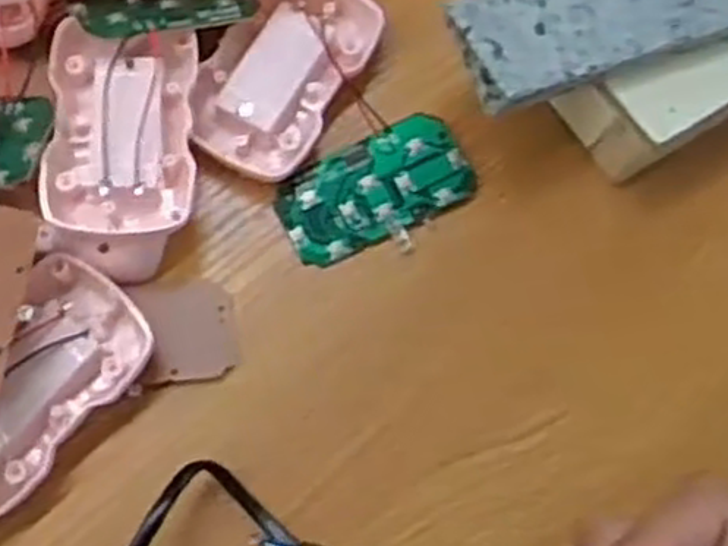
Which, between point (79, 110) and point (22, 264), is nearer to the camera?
point (22, 264)

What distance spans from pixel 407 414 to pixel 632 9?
0.546ft

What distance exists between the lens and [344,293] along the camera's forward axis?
15.77 inches

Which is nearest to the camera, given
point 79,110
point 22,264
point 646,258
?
point 22,264

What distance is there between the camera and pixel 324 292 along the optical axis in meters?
0.399

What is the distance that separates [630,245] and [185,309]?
174mm

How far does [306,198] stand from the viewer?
40.5cm

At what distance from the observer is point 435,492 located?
1.268 ft

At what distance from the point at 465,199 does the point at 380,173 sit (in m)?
0.034

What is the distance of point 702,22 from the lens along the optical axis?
380mm

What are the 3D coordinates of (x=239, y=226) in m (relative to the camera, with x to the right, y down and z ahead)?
(-0.049, -0.018, 0.403)

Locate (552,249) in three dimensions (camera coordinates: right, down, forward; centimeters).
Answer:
(7.0, -1.0, 41.2)

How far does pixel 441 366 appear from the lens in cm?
40.1

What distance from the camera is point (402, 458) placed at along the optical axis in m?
0.390

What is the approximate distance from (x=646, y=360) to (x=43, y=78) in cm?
24.8

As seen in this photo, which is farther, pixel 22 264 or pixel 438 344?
pixel 438 344

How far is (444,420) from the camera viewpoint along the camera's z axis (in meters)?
0.394

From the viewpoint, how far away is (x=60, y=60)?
377 mm

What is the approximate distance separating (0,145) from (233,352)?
116 mm

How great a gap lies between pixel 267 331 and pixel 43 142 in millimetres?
110

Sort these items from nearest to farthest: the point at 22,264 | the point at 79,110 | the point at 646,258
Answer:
1. the point at 22,264
2. the point at 79,110
3. the point at 646,258

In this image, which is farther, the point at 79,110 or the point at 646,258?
the point at 646,258

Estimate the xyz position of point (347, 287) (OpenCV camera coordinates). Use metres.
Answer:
(-0.007, 0.005, 0.401)
